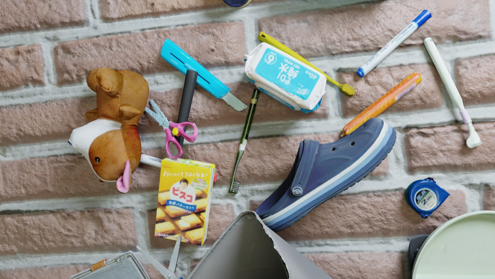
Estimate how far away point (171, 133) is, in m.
0.603
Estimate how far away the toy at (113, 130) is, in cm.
58.8
